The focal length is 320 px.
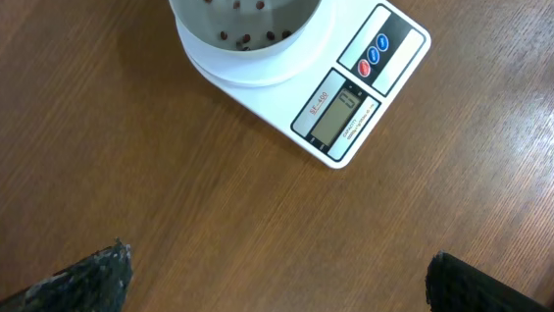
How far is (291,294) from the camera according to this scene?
11.71 inches

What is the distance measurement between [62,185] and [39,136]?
0.190 ft

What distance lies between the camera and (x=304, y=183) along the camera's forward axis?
303mm

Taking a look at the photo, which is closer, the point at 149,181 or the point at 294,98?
the point at 294,98

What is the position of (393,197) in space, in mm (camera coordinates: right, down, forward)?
(109, 39, 294)

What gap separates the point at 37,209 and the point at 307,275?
281 mm

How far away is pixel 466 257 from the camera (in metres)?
0.284

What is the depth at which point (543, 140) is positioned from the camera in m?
0.284

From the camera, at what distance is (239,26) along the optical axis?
276mm

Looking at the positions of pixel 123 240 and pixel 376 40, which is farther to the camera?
pixel 123 240

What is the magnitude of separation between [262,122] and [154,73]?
123mm

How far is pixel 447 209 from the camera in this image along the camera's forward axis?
289 mm

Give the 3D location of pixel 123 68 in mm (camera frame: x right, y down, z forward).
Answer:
(-159, -91, 331)

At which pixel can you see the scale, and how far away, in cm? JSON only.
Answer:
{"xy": [362, 95], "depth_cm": 28.6}

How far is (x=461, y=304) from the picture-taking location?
81 mm

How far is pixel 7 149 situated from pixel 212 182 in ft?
0.733

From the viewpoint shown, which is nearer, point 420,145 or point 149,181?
point 420,145

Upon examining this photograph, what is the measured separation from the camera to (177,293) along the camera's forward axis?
0.308m

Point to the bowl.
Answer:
(293,50)
